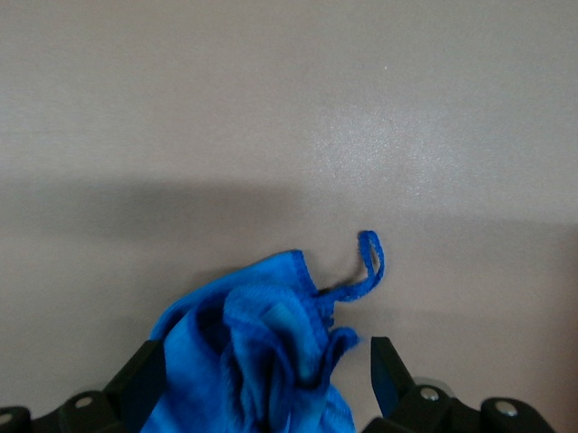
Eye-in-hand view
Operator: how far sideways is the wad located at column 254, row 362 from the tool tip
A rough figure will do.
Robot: left: 5 mm
